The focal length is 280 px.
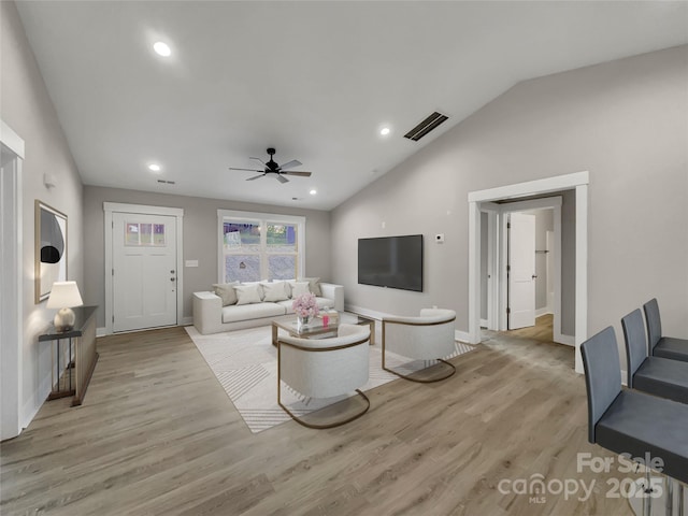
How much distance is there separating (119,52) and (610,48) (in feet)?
15.4

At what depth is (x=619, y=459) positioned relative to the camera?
1896mm

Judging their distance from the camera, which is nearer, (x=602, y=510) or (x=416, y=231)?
(x=602, y=510)

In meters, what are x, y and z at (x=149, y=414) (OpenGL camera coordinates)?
(-1.66, -1.34, -2.43)

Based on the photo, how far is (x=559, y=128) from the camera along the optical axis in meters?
3.35

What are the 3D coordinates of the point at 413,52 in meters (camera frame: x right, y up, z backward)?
(0.70, 2.07, -2.86)

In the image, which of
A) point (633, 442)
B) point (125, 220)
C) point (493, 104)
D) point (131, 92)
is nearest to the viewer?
point (633, 442)

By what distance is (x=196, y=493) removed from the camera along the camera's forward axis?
162cm

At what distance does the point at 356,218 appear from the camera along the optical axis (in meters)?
6.52

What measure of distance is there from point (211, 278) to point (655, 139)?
6751 millimetres

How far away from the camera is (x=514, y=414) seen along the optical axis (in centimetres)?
242

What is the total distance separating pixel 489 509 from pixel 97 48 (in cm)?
439

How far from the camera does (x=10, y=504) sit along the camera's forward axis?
154 cm

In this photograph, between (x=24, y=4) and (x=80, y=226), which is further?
(x=80, y=226)

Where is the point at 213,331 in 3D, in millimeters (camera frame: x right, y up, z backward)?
(-2205, -1243, -4793)

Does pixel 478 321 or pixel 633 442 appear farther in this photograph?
pixel 478 321

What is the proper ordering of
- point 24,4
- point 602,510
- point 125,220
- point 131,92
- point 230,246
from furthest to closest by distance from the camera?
1. point 230,246
2. point 125,220
3. point 131,92
4. point 24,4
5. point 602,510

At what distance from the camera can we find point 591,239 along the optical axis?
10.4 feet

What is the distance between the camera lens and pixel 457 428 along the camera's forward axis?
7.30 feet

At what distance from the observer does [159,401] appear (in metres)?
2.64

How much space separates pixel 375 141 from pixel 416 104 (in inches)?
34.4

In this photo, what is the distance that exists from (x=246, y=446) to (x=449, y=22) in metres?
3.89

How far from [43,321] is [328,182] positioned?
442cm
